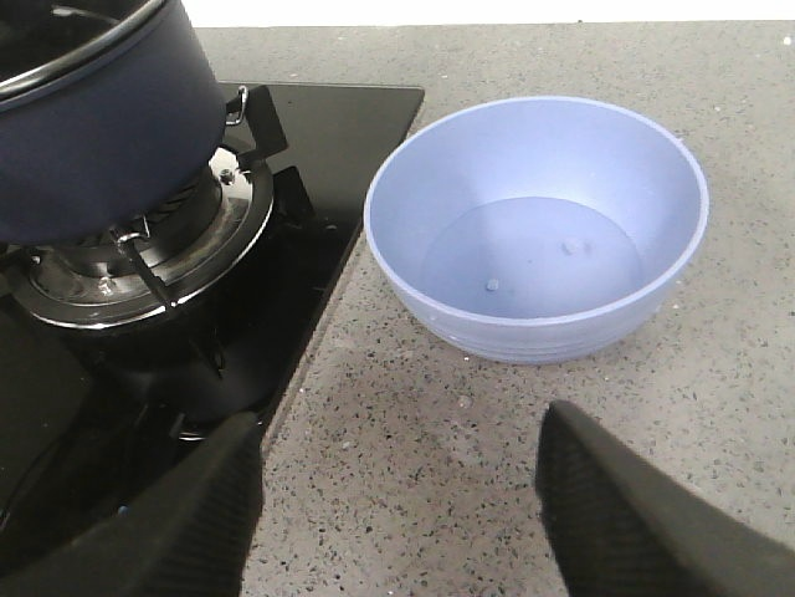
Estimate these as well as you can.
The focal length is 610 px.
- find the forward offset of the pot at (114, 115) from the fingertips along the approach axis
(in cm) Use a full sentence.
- Counting only the direction the gripper points, the pot at (114, 115) is ahead of the jaw tips by 18.9 cm.
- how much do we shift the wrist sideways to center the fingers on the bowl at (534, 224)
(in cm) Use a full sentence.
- The TCP must translate sideways to align with the bowl at (534, 224), by 7.7 cm to the right.
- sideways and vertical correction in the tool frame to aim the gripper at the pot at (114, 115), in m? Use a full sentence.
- The gripper should go 0.127 m to the left and 0.046 m up.
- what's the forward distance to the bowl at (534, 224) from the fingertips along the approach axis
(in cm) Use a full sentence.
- Measured along the approach axis, the fingertips are short of the bowl at (534, 224) by 23.0 cm.
